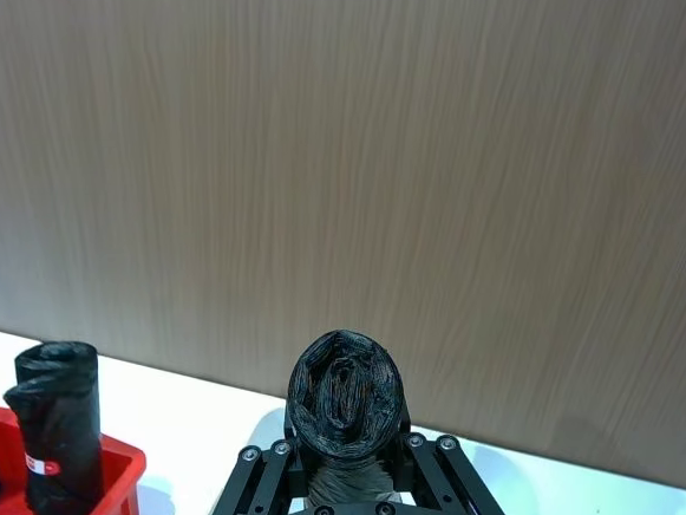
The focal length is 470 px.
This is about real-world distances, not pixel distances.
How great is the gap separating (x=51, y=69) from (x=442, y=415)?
1.631ft

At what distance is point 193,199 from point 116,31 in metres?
0.151

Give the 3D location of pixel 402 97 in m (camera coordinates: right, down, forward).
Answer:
(0.045, -0.123, 0.359)

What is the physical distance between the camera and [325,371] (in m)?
0.141

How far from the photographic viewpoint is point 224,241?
0.445 metres

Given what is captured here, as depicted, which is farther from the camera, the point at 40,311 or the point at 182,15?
the point at 40,311

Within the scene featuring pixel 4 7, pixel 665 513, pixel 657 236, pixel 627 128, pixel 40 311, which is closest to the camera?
pixel 627 128

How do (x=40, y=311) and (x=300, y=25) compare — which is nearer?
(x=300, y=25)

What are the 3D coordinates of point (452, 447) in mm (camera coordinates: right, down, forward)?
(32, 56, 136)

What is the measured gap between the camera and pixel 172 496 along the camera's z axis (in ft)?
1.292

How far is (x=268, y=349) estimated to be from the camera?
490 millimetres

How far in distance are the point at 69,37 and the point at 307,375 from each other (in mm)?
406

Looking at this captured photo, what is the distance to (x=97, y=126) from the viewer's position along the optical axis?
1.383ft

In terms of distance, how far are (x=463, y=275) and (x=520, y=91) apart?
0.156 metres

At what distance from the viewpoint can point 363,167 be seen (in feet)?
1.272

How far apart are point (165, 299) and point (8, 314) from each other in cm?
22.3

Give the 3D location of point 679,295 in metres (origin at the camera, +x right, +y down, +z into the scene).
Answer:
(0.273, 0.031, 0.379)

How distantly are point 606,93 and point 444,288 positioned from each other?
0.194 meters

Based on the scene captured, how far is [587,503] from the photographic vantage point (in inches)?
17.36

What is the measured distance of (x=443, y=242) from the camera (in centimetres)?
40.2

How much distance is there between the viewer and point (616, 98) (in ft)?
1.084

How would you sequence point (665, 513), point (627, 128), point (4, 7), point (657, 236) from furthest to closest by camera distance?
1. point (665, 513)
2. point (4, 7)
3. point (657, 236)
4. point (627, 128)

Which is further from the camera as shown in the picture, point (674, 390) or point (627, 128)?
point (674, 390)
